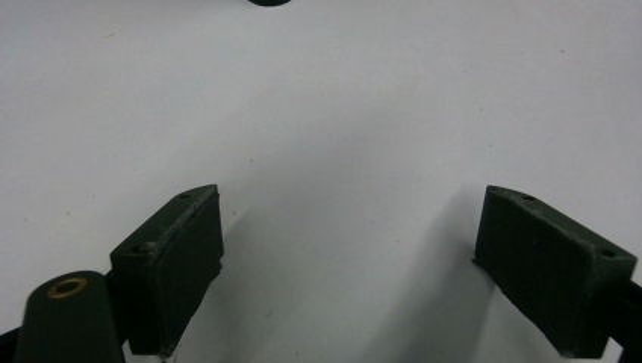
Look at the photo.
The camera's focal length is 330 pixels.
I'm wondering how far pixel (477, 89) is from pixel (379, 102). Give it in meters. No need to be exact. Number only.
0.04

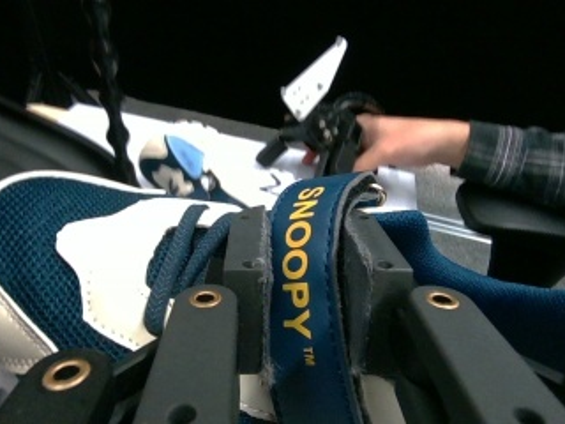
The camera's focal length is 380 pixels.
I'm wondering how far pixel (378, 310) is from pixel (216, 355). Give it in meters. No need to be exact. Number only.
0.04

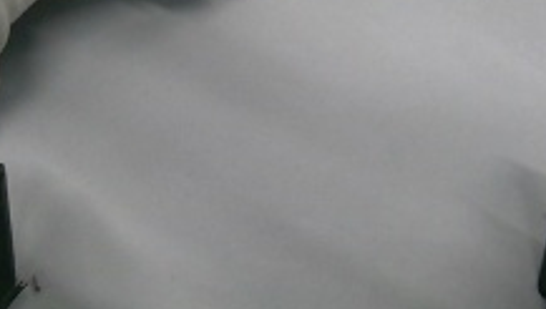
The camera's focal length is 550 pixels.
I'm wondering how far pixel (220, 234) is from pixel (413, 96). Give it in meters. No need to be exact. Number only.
0.06

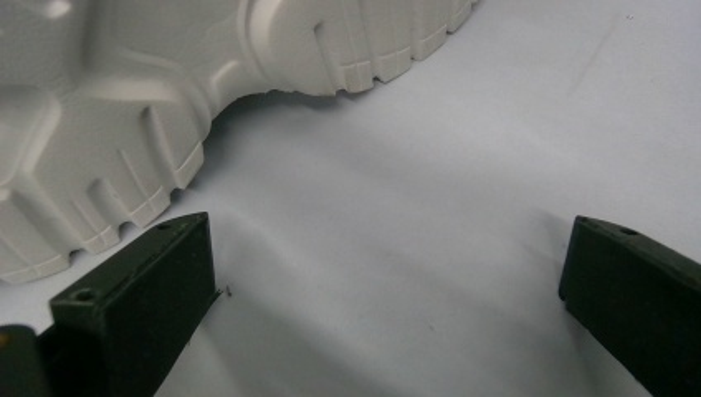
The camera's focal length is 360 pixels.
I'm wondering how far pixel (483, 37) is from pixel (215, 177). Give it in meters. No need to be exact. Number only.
0.12

